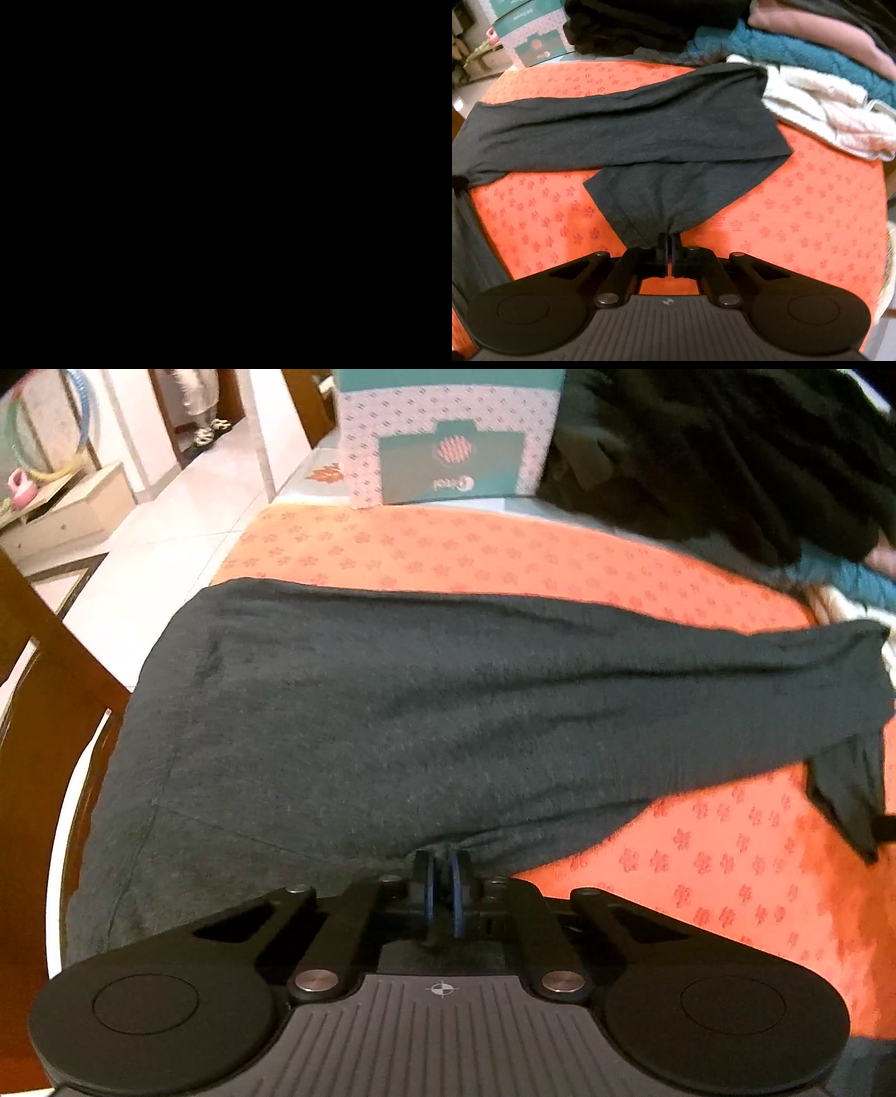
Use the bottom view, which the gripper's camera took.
Out of the orange flower-print cloth at <559, 552> and the dark grey garment at <448, 705>, the one further from the camera is the orange flower-print cloth.
Out of the patterned teal box at <448, 442> and point <232, 716>, the one further from the camera is the patterned teal box at <448, 442>.
Out of point <794, 761> and point <490, 918>, the one further from the camera is point <794, 761>.
The distance between the lens and point <780, 722> is 0.211 metres.
The camera depth at point <296, 588> is 0.232 metres.
The distance from the camera to point <662, 728> is 0.205 metres.
The distance between the lens and point <768, 763> is 0.202 metres.
